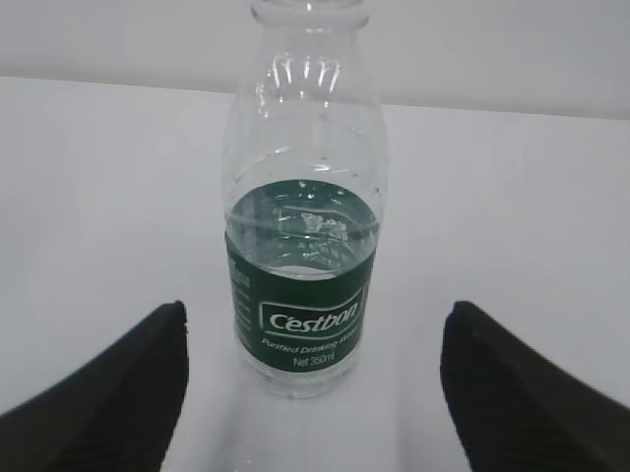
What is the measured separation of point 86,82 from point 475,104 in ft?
1.226

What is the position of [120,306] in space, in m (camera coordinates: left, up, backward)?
(0.103, -0.046, -0.254)

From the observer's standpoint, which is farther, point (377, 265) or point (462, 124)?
point (462, 124)

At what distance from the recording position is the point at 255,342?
19.8 cm

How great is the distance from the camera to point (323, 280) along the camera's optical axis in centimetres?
16.8

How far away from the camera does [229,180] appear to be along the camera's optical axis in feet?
1.125

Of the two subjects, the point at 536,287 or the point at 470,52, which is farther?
the point at 470,52

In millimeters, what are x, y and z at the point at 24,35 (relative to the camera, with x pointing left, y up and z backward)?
(274, 171, -455)

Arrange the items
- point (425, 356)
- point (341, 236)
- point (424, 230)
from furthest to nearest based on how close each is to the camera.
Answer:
point (424, 230)
point (425, 356)
point (341, 236)

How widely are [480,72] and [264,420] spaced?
36.3 cm

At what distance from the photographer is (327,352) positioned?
0.640 feet

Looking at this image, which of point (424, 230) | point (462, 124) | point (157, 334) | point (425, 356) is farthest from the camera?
point (462, 124)

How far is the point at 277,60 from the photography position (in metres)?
0.443

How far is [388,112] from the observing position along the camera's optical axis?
436mm

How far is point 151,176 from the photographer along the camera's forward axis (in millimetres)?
347

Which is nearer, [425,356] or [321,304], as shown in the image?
[321,304]

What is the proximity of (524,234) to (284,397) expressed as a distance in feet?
0.609

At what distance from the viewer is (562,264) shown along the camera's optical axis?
0.943 feet

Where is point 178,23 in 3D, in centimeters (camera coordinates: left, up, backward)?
(12.4, 17.5, -43.5)

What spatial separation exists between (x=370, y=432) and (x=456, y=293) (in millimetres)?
96

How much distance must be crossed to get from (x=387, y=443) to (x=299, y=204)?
0.367 ft

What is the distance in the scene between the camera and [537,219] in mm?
320

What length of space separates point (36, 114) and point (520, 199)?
1.287ft
